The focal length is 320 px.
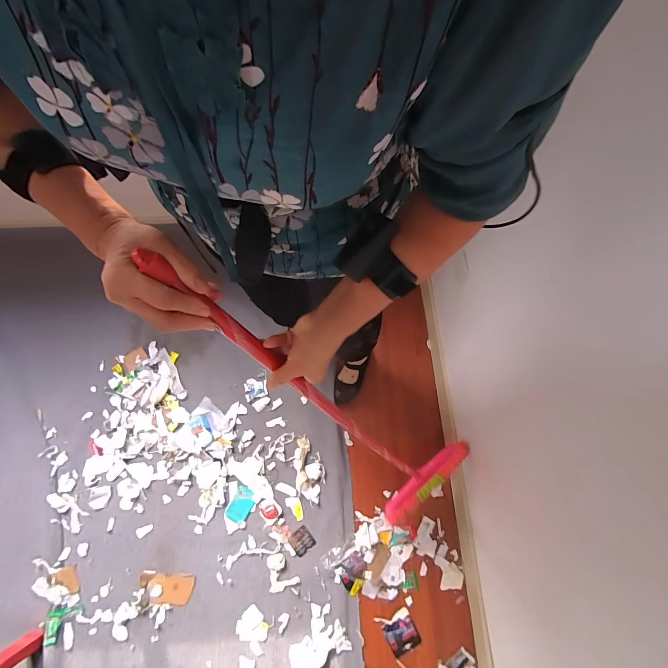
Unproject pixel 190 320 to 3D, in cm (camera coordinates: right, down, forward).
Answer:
(-14.6, -1.4, 32.6)

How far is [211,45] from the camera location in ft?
0.497

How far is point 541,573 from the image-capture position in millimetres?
755

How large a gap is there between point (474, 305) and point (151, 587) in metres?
1.437

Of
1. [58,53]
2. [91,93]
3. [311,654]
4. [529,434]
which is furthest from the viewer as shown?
[311,654]

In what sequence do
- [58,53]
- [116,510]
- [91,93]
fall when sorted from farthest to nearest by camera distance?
1. [116,510]
2. [91,93]
3. [58,53]

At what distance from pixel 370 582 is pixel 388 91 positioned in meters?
1.327

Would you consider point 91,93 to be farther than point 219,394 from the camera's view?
No

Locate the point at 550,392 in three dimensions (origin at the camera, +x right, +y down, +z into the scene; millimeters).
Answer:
(503, 135, 745)

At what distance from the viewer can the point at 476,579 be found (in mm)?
1038

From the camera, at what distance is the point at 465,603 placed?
108.4 centimetres

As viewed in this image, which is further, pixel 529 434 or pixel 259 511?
pixel 259 511

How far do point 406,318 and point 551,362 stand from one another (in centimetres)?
69.8

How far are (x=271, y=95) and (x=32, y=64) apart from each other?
0.136m

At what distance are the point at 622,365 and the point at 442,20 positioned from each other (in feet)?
2.100

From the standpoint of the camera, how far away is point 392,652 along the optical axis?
103.7 centimetres

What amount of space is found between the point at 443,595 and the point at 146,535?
1.053m

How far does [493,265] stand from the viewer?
36.25 inches

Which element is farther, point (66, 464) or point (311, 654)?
point (66, 464)

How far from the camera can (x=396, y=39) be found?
0.492 ft

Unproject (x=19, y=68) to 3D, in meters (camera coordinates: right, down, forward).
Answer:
(-0.180, -0.152, 0.183)

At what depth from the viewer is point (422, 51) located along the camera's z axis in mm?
153

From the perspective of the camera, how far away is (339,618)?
1058mm
